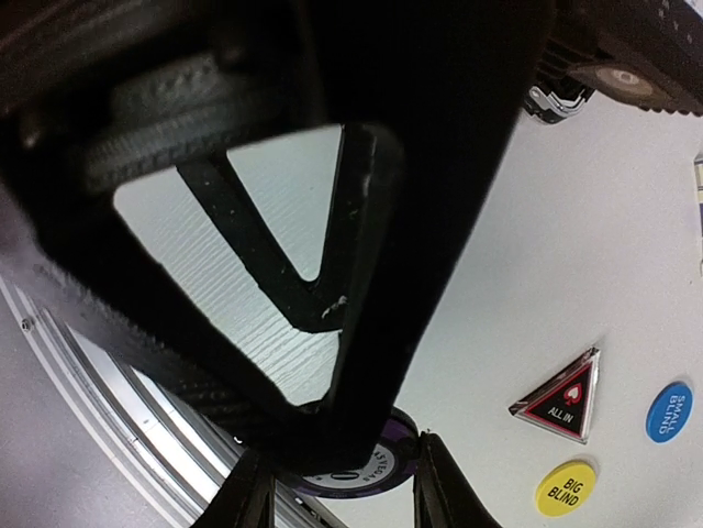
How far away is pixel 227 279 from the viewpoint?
220 mm

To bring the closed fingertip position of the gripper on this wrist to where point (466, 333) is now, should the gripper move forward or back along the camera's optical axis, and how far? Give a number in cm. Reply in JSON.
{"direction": "forward", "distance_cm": 11.9}

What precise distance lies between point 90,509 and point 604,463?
1.397ft

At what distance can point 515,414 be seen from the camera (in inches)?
8.26

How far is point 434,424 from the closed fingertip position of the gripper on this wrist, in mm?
145

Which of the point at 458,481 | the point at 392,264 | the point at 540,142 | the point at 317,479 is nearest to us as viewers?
the point at 392,264

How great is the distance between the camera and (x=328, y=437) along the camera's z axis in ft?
0.204

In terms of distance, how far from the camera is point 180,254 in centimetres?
22.2

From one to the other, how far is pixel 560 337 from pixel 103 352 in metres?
0.302

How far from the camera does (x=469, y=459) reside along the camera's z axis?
0.716 ft

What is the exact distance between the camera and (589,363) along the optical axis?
0.663ft

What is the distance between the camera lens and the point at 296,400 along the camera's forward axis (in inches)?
8.77

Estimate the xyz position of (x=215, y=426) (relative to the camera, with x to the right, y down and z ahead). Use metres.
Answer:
(-0.085, 0.107, 0.226)

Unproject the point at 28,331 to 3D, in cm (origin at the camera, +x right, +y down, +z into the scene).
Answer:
(-24.6, 5.2, 22.1)

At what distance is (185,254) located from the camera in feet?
0.726

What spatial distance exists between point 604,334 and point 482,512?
209mm

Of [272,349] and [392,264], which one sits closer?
[392,264]

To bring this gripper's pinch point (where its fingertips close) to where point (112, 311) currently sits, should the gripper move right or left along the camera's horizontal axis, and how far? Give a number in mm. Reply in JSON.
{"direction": "left", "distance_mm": 27}

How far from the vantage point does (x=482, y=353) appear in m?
0.212

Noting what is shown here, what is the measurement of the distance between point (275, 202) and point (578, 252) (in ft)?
0.616

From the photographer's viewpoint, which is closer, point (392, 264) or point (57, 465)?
point (392, 264)

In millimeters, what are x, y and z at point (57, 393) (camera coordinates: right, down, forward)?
(-221, 99, 223)

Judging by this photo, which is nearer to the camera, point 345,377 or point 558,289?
point 345,377

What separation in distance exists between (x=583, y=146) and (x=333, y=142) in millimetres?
159

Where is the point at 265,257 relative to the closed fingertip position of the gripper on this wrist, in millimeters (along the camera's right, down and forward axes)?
(-21, -54, 10)

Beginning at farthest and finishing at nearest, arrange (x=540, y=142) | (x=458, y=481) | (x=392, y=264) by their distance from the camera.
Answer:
(x=540, y=142)
(x=458, y=481)
(x=392, y=264)

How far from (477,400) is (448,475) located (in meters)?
0.163
